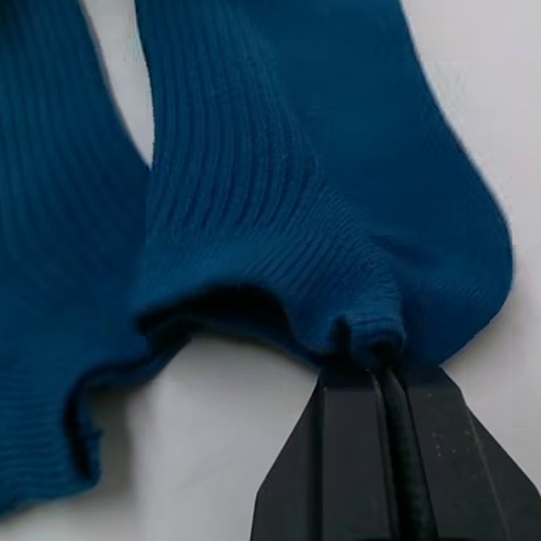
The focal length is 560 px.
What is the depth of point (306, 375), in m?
0.104
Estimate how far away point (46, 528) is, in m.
0.095
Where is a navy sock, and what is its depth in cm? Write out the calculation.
Position in the image: (315, 183)
Endpoints: (153, 167), (469, 165)
Apparent size = √((469 − 153)² + (167 − 165)²) = 316 px
Physical size ≈ 7.1 cm
Depth = focal length × physical size / apparent size = 560 × 7.1 / 316 = 12.6 cm
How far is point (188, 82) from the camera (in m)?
0.136
